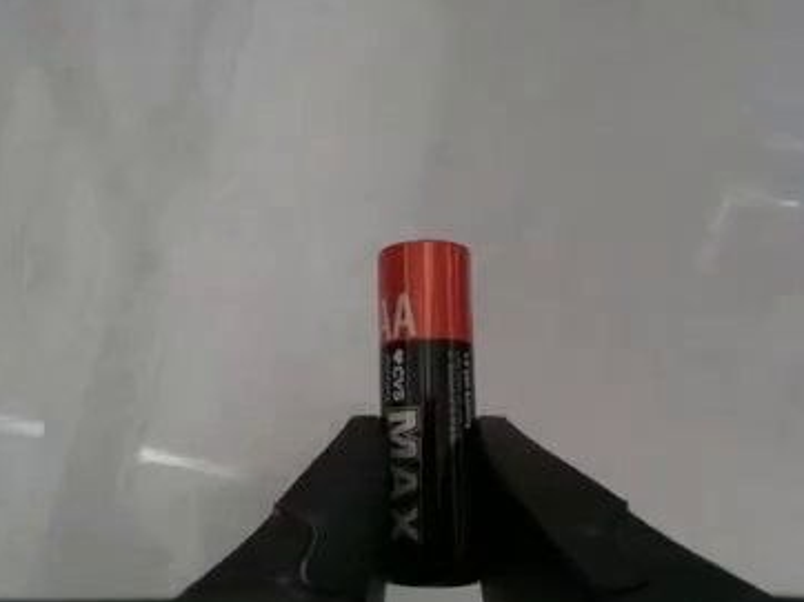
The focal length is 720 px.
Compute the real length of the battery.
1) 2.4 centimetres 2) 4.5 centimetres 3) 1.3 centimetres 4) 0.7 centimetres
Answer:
2
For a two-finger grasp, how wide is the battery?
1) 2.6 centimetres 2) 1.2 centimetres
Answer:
2
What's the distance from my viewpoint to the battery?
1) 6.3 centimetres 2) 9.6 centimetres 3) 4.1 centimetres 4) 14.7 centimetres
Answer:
2
